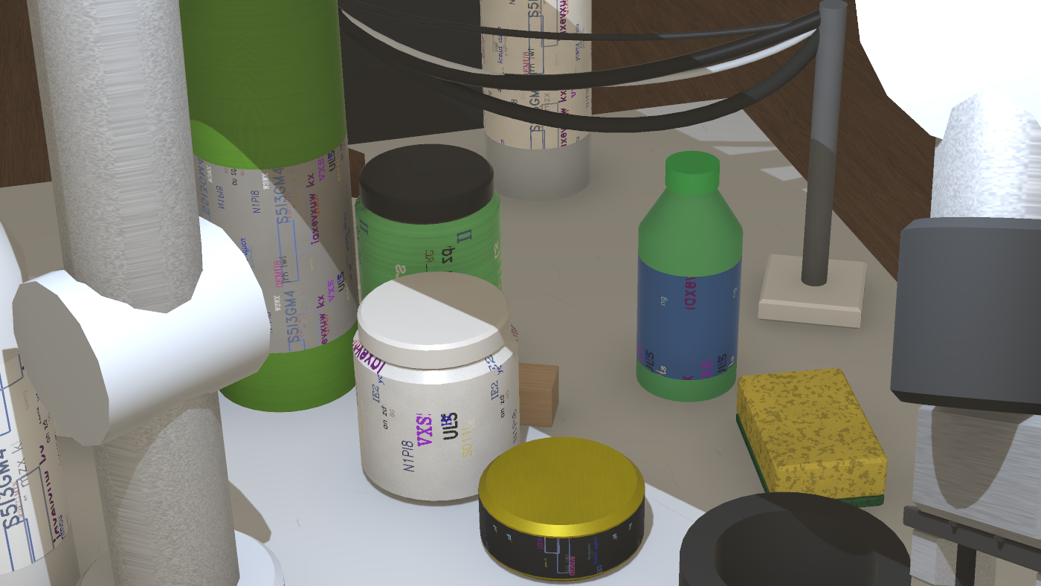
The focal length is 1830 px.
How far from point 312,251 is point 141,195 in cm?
28.1

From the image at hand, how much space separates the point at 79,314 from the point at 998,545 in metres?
0.404

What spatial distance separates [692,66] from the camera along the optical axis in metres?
1.089

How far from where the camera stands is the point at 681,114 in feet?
3.637

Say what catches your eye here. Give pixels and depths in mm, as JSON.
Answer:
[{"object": "can", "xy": [561, 509], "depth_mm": 910}, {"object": "jar", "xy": [435, 384], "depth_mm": 931}]

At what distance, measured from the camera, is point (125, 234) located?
0.739 meters

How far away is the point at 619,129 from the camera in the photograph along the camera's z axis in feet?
3.674

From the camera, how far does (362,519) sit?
3.163ft

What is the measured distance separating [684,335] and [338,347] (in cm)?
19.8

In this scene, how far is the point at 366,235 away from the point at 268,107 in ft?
0.321

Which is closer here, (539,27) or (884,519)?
(884,519)

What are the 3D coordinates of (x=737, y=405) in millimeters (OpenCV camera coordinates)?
(122, 63, 1030)

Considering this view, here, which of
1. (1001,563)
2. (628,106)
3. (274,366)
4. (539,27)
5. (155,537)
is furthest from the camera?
(628,106)

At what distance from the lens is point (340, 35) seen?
2.193m

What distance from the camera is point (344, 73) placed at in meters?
2.218

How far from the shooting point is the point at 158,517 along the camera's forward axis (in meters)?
0.811

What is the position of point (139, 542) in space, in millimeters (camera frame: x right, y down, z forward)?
(-171, 112, 819)

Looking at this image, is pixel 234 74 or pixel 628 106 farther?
pixel 628 106
